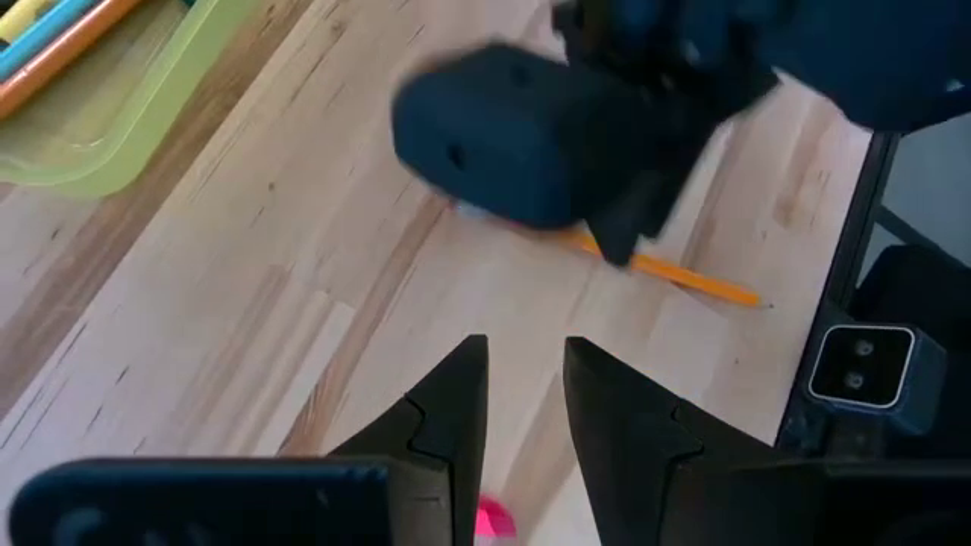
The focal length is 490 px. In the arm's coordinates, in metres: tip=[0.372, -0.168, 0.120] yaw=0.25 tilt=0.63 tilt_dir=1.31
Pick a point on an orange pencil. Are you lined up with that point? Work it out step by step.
Orange pencil: at (79, 43)
Spot straight below the gripper: (426, 366)
Error right in the picture ≈ -0.139 m
Error up in the picture ≈ 0.121 m
Picture right, in the arm's axes = (cos(yaw), sin(yaw)) = (cos(0.25), sin(0.25)) = (0.969, 0.247)
Picture up, in the arm's axes = (-sin(yaw), cos(yaw)) = (-0.247, 0.969)
Move = error right × picture right + error up × picture up = -0.139 × (0.969, 0.247) + 0.121 × (-0.247, 0.969) = (-0.165, 0.083) m
Goal = tip + move = (0.372, -0.168) + (-0.165, 0.083) = (0.207, -0.085) m
Distance to move = √((-0.165)² + 0.083²) = 0.185 m
Lined up (within 0.02 m)? 0.185 ≥ 0.02, so no
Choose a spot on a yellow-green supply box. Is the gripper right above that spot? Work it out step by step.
Yellow-green supply box: at (82, 137)
Spot straight below the gripper: (426, 366)
Error right in the picture ≈ -0.138 m
Error up in the picture ≈ 0.088 m
Picture right, in the arm's axes = (cos(yaw), sin(yaw)) = (cos(0.25), sin(0.25)) = (0.969, 0.247)
Picture up, in the arm's axes = (-sin(yaw), cos(yaw)) = (-0.247, 0.969)
Move = error right × picture right + error up × picture up = -0.138 × (0.969, 0.247) + 0.088 × (-0.247, 0.969) = (-0.155, 0.051) m
Goal = tip + move = (0.372, -0.168) + (-0.155, 0.051) = (0.217, -0.117) m
Distance to move = √((-0.155)² + 0.051²) = 0.163 m
Lined up (within 0.02 m)? 0.163 ≥ 0.02, so no
